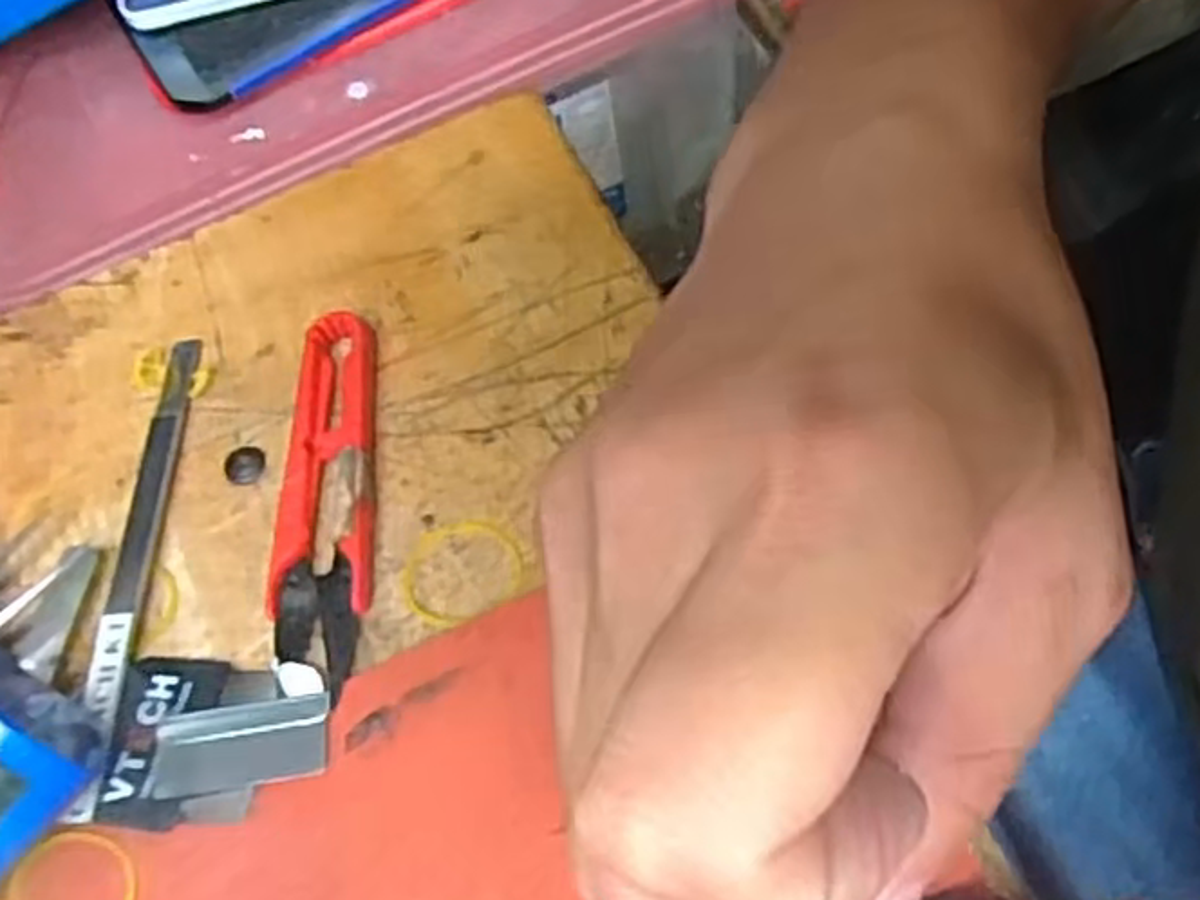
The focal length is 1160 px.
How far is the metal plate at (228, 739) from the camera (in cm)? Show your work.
Edge pixels: (151, 762), (328, 732)
Physical size ≈ 4.0 cm
Size in pixels = sqrt((328 - 151)^2 + (762 - 732)^2) = 180 px
Depth = focal length * physical size / size in pixels = 1160 * 4.0 / 180 = 25.8 cm
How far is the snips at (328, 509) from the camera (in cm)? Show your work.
Edge pixels: (335, 310), (315, 691)
Physical size ≈ 9.4 cm
Size in pixels = sqrt((335 - 315)^2 + (691 - 310)^2) = 382 px
Depth = focal length * physical size / size in pixels = 1160 * 9.4 / 382 = 28.5 cm
